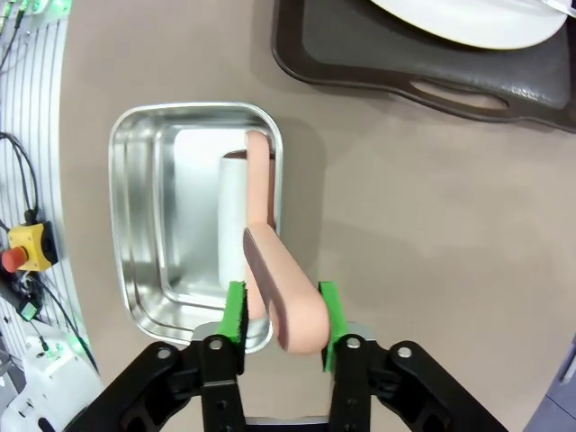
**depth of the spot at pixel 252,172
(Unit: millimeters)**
Estimated at 198 millimeters.

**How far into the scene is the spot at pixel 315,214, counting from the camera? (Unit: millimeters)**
Somewhere near 261 millimeters.

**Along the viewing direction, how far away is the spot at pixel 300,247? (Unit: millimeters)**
It's about 270 millimeters away.

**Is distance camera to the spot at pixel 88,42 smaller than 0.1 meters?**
No

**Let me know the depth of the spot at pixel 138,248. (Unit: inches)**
Looks like 10.0 inches.

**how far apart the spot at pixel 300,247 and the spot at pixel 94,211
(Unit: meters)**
Looks like 0.208 meters.

